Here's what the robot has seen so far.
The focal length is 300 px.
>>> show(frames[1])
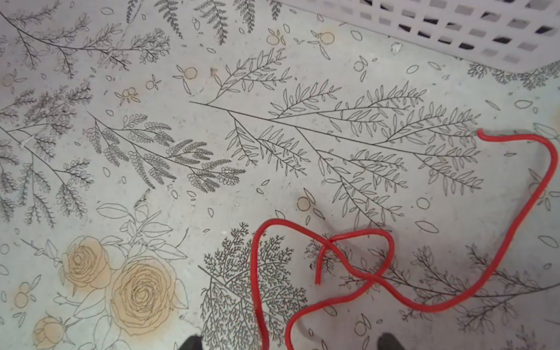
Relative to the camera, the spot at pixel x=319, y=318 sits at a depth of 148 millimetres.
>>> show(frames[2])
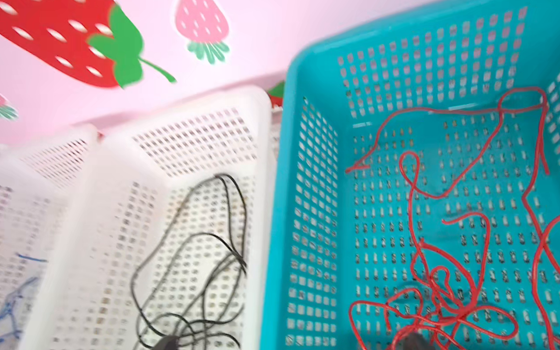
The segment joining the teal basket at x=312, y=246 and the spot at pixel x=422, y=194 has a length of 129 millimetres.
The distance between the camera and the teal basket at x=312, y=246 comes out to 272 millimetres.
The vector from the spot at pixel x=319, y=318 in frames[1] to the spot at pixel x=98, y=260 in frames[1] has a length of 129 millimetres.
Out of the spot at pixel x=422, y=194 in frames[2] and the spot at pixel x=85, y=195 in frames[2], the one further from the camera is the spot at pixel x=85, y=195 in frames[2].
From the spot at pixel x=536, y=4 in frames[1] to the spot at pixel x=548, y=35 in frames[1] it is 19 millimetres.
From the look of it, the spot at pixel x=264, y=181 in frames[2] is 269 millimetres from the camera.
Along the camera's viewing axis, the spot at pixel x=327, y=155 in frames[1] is 167 millimetres out.
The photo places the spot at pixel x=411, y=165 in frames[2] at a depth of 322 millimetres.
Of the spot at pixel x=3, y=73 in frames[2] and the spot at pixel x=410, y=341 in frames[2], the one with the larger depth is the spot at pixel x=3, y=73 in frames[2].
